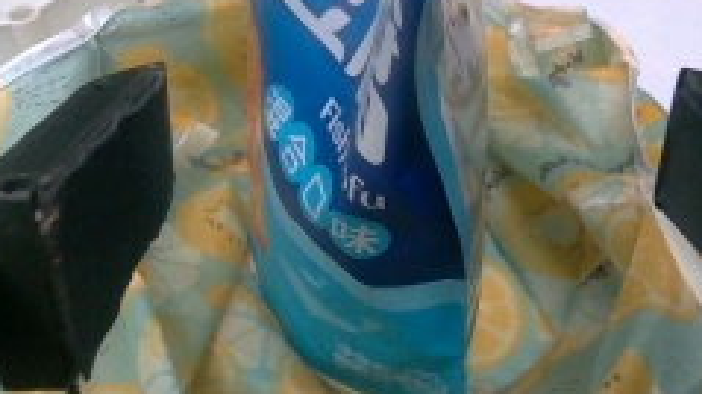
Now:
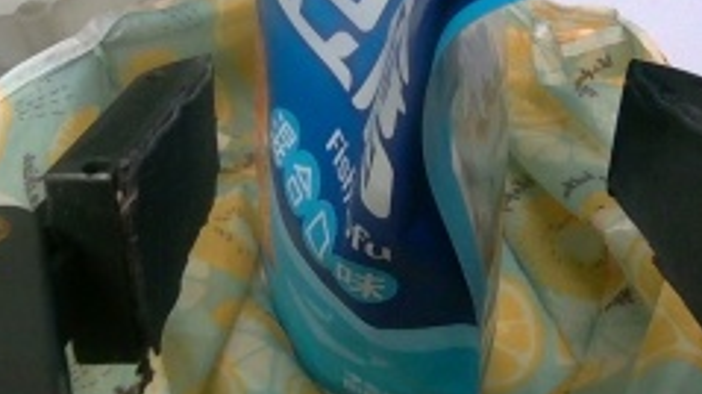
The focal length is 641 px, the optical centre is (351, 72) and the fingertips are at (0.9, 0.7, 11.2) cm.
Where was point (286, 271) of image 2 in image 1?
[278, 248]
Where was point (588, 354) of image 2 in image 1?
[567, 328]
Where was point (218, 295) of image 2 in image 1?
[211, 279]
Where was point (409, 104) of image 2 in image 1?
[403, 47]
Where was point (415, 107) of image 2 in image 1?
[408, 51]
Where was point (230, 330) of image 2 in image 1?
[223, 312]
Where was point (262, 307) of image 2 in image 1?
[252, 292]
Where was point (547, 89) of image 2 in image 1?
[523, 82]
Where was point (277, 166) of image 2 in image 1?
[272, 140]
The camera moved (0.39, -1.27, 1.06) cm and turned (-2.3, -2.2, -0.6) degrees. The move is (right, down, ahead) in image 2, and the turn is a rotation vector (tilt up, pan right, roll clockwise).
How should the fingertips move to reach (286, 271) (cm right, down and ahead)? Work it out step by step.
In image 1: (278, 248)
Lens distortion: small
Without the rotation = (278, 248) rotated by (2.3, 2.2, 0.6) degrees = (302, 219)
Disparity in y = 219 - 271 = -52 px
Pixels from centre = 219 - 72 = 147 px
Depth = (focal length · move down - pixels from centre · move ahead) / disparity = (641 · (-1.27) - 147 · 1.06) / (-52) = (-814.07 - 155.82) / (-52) = -969.89 / (-52) = 18.7 cm
Right of the camera = (x - centre x) · depth / focal length = (286 - 351) · 18.7 / 641 = -1.9 cm
Down from the camera = (y - centre y) · depth / focal length = (271 - 72) · 18.7 / 641 = 5.8 cm
Offset = (right, down, depth) - fingertips = (-1.9, 5.8, 18.7) - (0.9, 0.7, 11.2) = (-2.8, 5.1, 7.5) cm
Would the fingertips close on that exact spot? no
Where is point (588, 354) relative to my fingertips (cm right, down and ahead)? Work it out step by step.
In image 1: (567, 328)
Lens distortion: small
Without the rotation = (567, 328) rotated by (2.3, 2.2, 0.6) degrees = (589, 304)
Disparity in y = 304 - 354 = -50 px
Pixels from centre = 304 - 72 = 232 px
Depth = (focal length · move down - pixels from centre · move ahead) / disparity = (641 · (-1.27) - 232 · 1.06) / (-50) = (-814.07 - 245.92) / (-50) = -1059.99 / (-50) = 21.2 cm
Right of the camera = (x - centre x) · depth / focal length = (588 - 351) · 21.2 / 641 = 7.8 cm
Down from the camera = (y - centre y) · depth / focal length = (354 - 72) · 21.2 / 641 = 9.3 cm
Offset = (right, down, depth) - fingertips = (7.8, 9.3, 21.2) - (0.9, 0.7, 11.2) = (6.9, 8.6, 10.0) cm
Would the fingertips close on that exact spot? no
